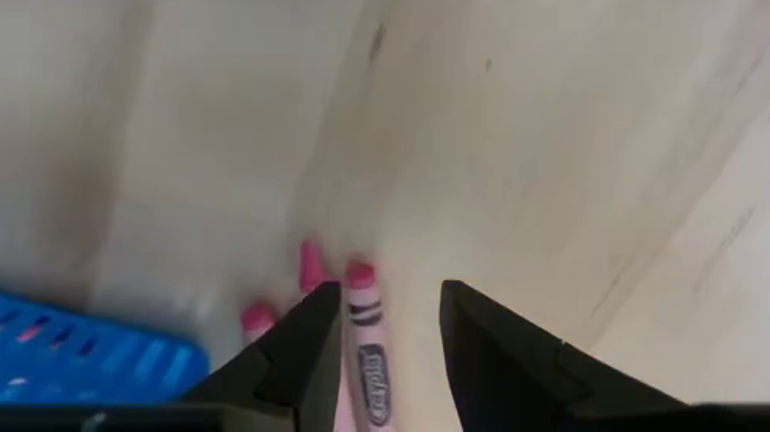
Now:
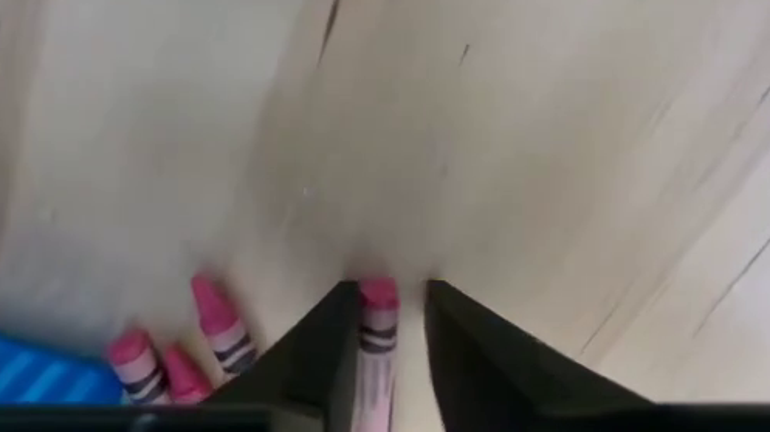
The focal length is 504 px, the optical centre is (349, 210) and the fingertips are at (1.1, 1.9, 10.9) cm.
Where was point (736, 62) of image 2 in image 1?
[714, 59]
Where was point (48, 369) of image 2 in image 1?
[150, 346]
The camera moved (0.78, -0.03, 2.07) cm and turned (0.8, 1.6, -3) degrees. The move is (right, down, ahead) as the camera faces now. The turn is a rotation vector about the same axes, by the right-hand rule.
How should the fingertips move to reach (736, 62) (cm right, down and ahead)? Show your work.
In image 1: (714, 59)
Lens distortion: small
Without the rotation = (714, 59) rotated by (-0.8, -1.6, 3) degrees = (699, 88)
Parallax in x = 699 - 736 = -37 px
Pixels from centre = 699 - 349 = 350 px
Depth = (focal length * move right - pixels from centre * move ahead) / parallax = (504 * 0.78 - 350 * 2.07) / (-37) = (393.12 - 724.5) / (-37) = -331.38 / (-37) = 9.0 cm
Right of the camera = (x - centre x) * depth / focal length = (736 - 349) * 9.0 / 504 = 6.9 cm
Down from the camera = (y - centre y) * depth / focal length = (62 - 210) * 9.0 / 504 = -2.6 cm
From the fingertips = (right, down, depth) - fingertips = (6.9, -2.6, 9.0) - (1.1, 1.9, 10.9) = (5.8, -4.5, -1.9) cm
If I closed now, would that point be between the fingertips? no
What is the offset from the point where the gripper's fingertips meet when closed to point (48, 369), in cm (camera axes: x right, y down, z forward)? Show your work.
In image 1: (150, 346)
Lens distortion: small
Without the rotation = (150, 346) rotated by (-0.8, -1.6, 3) degrees = (126, 344)
Parallax in x = 126 - 48 = 78 px
Pixels from centre = 126 - 349 = -223 px
Depth = (focal length * move right - pixels from centre * move ahead) / parallax = (504 * 0.78 - (-223) * 2.07) / 78 = (393.12 - (-461.61)) / 78 = 854.73 / 78 = 11.0 cm
Right of the camera = (x - centre x) * depth / focal length = (48 - 349) * 11.0 / 504 = -6.6 cm
Down from the camera = (y - centre y) * depth / focal length = (369 - 210) * 11.0 / 504 = 3.5 cm
From the fingertips = (right, down, depth) - fingertips = (-6.6, 3.5, 11.0) - (1.1, 1.9, 10.9) = (-7.7, 1.6, 0.1) cm
If I closed now, would that point be between the fingertips? no
